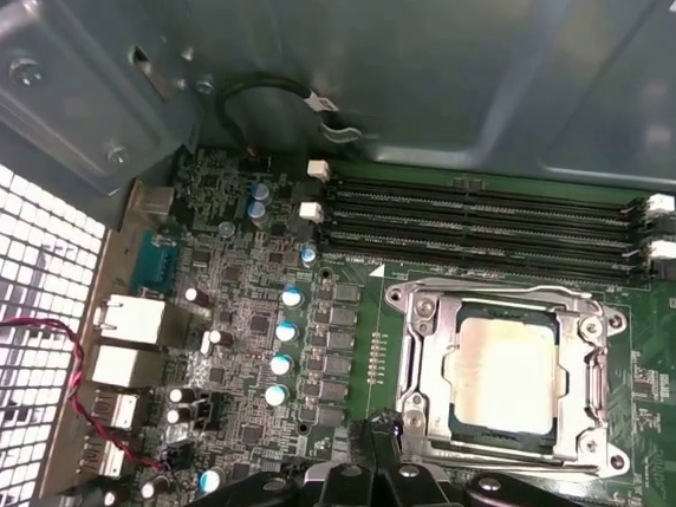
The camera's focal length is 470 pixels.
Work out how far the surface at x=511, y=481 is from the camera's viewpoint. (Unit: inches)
Approximately 4.4 in.
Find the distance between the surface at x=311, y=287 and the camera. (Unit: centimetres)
That's 21.2 cm.
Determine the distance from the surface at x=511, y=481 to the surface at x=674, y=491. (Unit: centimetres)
It's about 11.9 cm.
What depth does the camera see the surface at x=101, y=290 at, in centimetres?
About 18.5 cm from the camera.
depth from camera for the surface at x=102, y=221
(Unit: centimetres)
I'd estimate 18.3 cm.
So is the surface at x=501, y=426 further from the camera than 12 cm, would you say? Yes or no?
Yes
